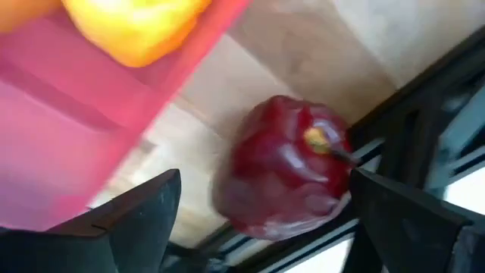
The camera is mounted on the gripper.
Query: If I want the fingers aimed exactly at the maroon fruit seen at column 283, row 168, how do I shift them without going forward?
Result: 0.6cm to the right, 0.4cm up.
